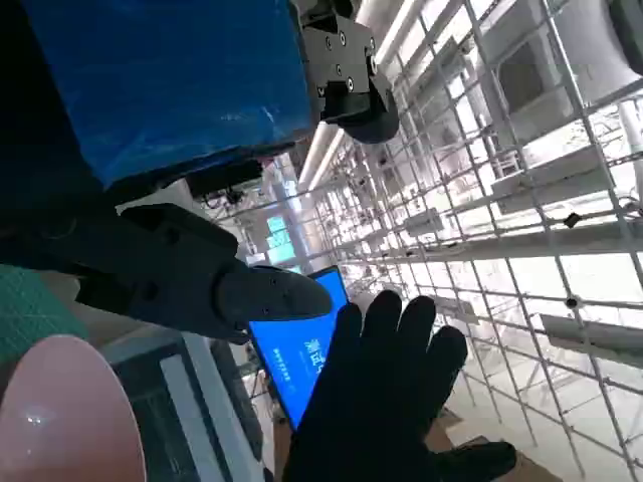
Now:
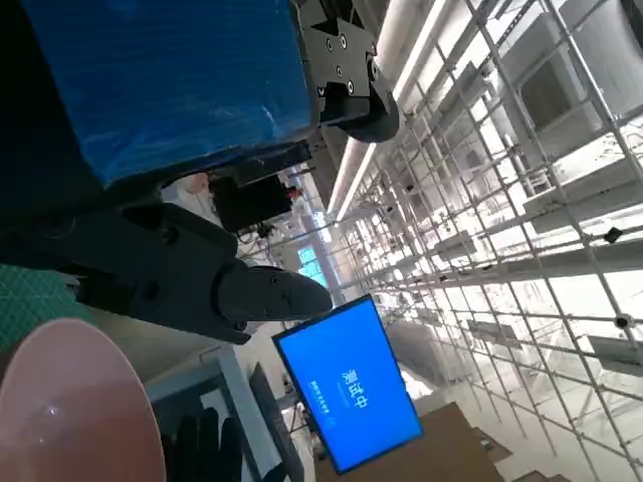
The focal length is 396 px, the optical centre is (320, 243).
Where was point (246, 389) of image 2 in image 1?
[208, 356]
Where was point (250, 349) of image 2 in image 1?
hidden
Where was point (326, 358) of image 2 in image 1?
[289, 327]
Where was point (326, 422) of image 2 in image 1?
[286, 389]
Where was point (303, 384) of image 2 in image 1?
[266, 352]
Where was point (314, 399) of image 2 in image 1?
[276, 367]
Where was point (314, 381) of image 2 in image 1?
[277, 348]
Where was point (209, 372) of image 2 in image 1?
[170, 339]
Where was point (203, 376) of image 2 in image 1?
[164, 342]
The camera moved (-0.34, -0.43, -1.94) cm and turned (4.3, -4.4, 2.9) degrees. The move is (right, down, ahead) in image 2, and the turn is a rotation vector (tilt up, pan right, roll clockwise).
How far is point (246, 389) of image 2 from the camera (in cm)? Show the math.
In image 1: (208, 356)
Lens distortion: small
Without the rotation = (208, 356) rotated by (-4.3, 4.4, -2.9) degrees = (244, 391)
Shift in x = 244 - 246 = -2 px, too small to triangulate
Depth by eye ~ 103.9 cm
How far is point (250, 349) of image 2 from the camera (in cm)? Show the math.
In image 1: hidden, so can't triangulate
Depth by eye ~ 122.6 cm
